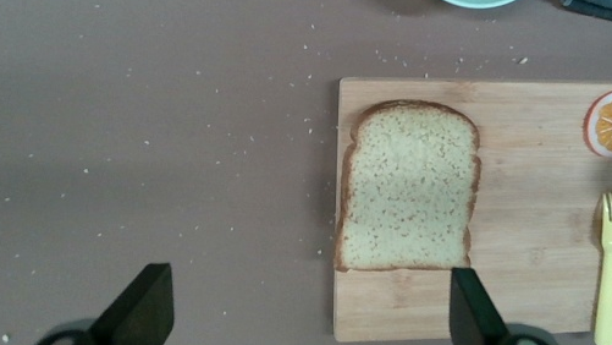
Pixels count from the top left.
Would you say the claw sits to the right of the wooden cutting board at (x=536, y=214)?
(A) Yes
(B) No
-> B
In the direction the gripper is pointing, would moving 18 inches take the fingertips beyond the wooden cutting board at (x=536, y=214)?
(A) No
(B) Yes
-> B
